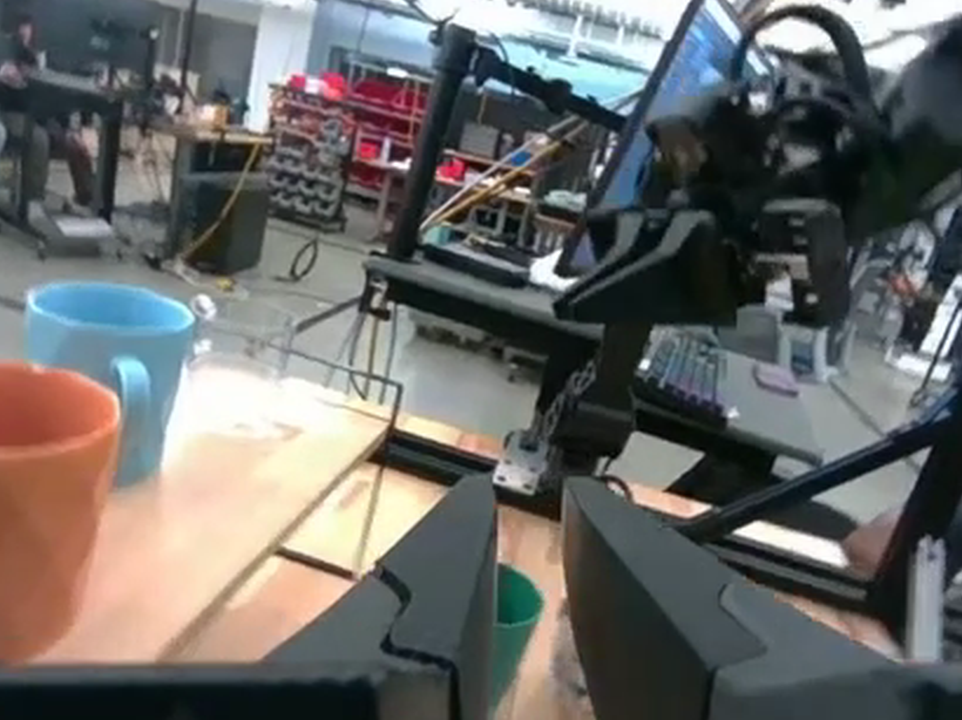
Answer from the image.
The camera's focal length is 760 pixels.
the blue mug at <109, 331> L/R of the fingertips: Left.
range to the orange mug at <10, 552> from gripper tips: 236 millimeters.
the blue mug at <109, 331> approach-axis distance ahead of gripper: 272 millimeters.
